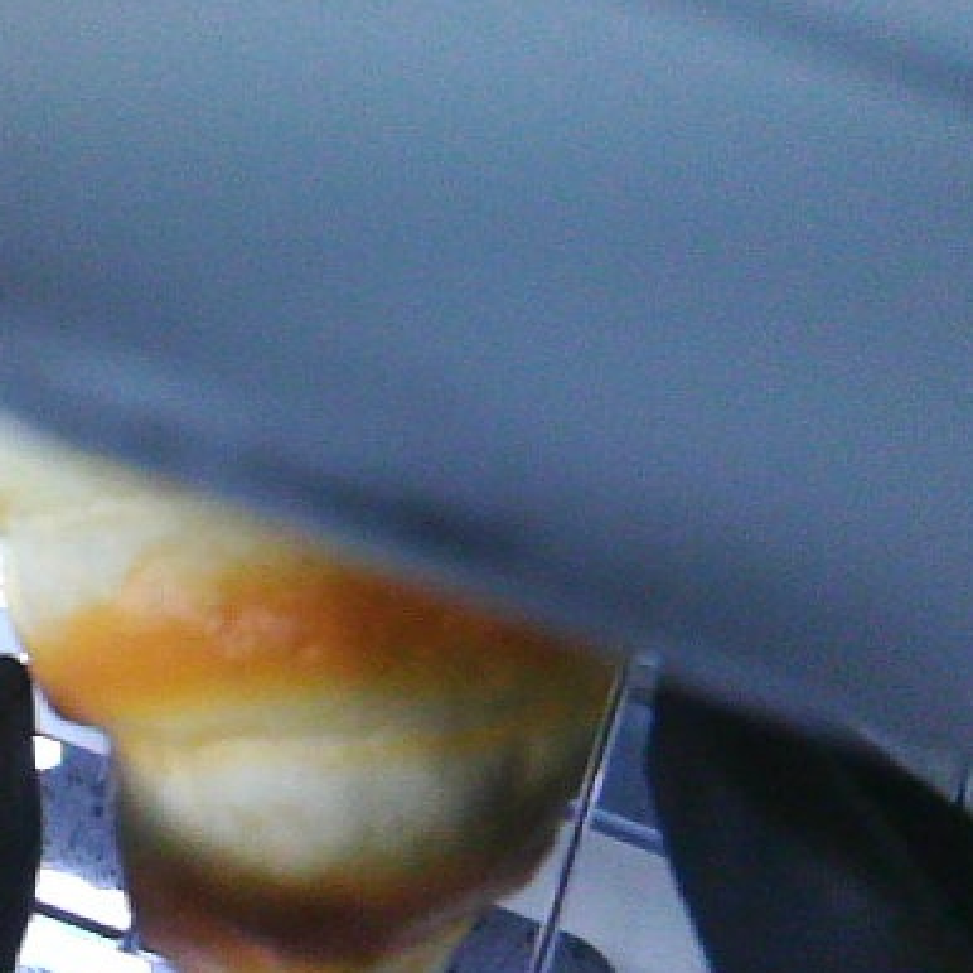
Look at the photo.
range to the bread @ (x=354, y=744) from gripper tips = 0.024 meters
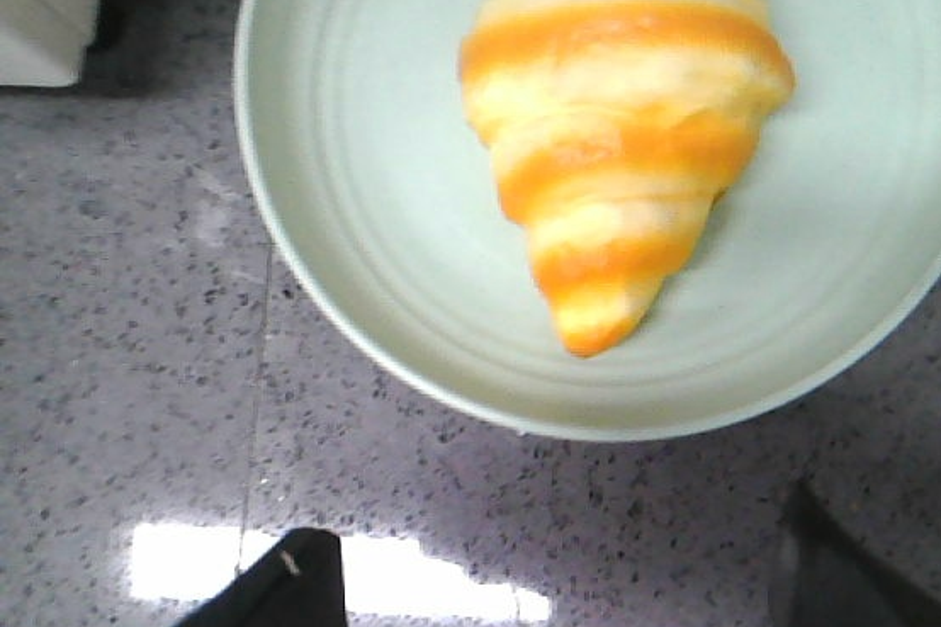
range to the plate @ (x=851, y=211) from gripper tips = 0.153 meters
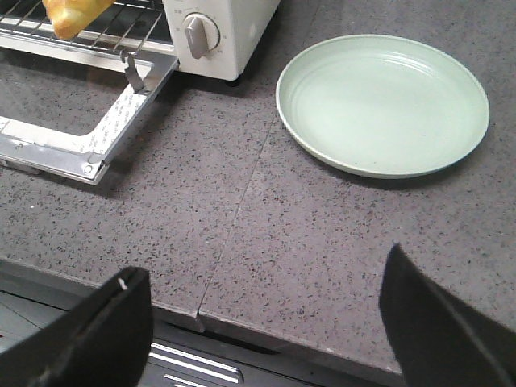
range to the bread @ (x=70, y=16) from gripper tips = 0.354 meters
